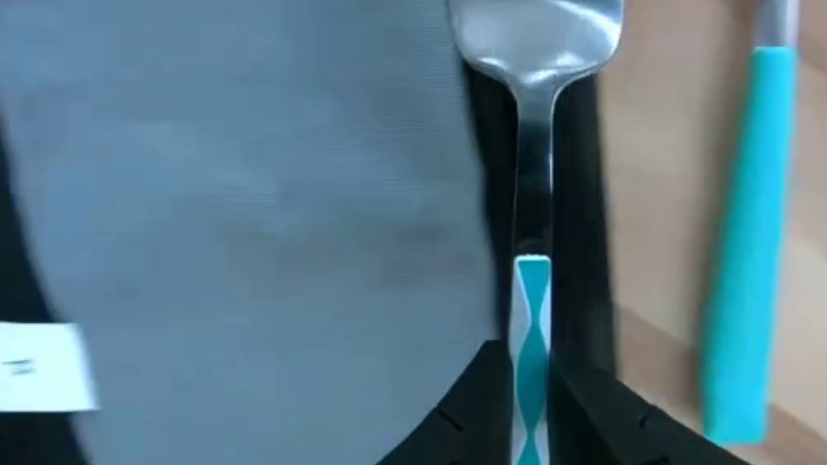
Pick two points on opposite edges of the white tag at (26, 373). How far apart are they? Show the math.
Actual span: about 2.6 cm
Endpoints: (26, 324), (26, 412)
Apparent span = 412 - 324 = 88 px
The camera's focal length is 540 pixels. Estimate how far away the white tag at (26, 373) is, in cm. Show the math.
Distance from the camera = focal length * actual span / apparent span = 540 * 2.6 / 88 = 16.0 cm
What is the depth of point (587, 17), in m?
0.110
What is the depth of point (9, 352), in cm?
15.4
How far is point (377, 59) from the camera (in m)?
0.136
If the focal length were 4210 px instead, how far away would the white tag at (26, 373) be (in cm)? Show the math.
Distance from the camera = focal length * actual span / apparent span = 4210 * 2.6 / 88 = 124.4 cm
